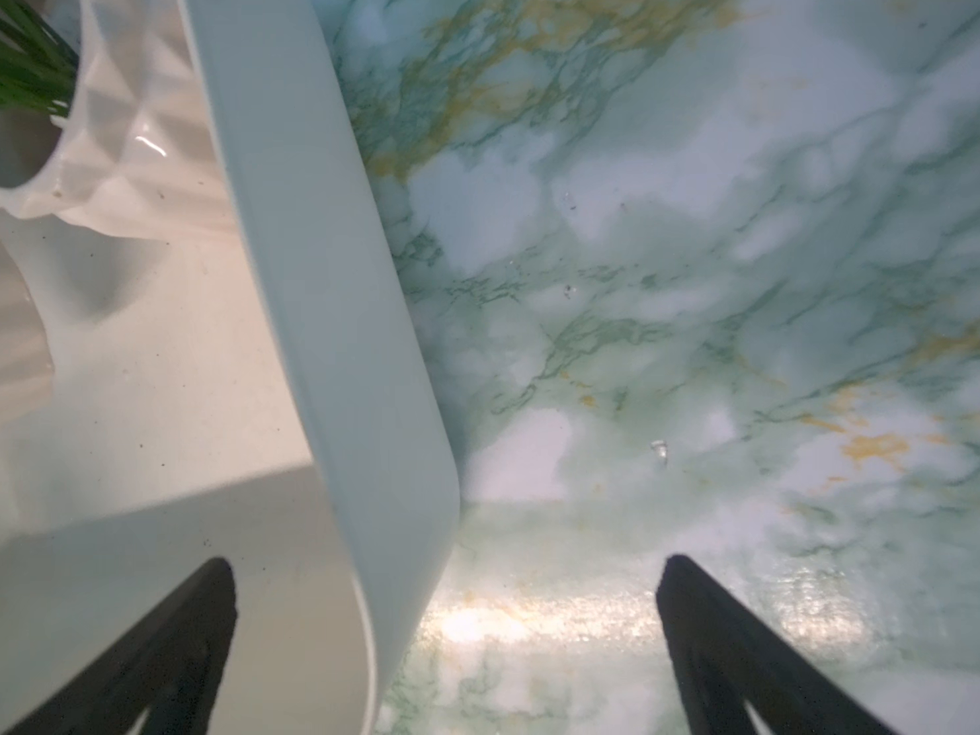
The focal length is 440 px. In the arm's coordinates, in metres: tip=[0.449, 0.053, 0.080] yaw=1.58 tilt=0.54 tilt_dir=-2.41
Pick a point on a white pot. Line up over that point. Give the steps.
White pot: pixel (130, 171)
Going straight down, the gripper lands at: (507, 469)
Gap right in the image ≈ -0.089 m
Gap up in the image ≈ 0.088 m
Image right, in the arm's axes = (cos(yaw), sin(yaw)) = (cos(1.58), sin(1.58)) = (-0.009, 1.000)
Image up, in the arm's axes = (-sin(yaw), cos(yaw)) = (-1.000, -0.009)
Move = gap right × image right + gap up × image up = -0.089 × (-0.009, 1.000) + 0.088 × (-1.000, -0.009) = (-0.087, -0.090) m
Goal = tip + move = (0.449, 0.053) + (-0.087, -0.090) = (0.362, -0.037) m
Distance to move = √((-0.087)² + (-0.090)²) = 0.125 m
Lined up before the move (within 0.02 m)? 0.125 ≥ 0.02, so no
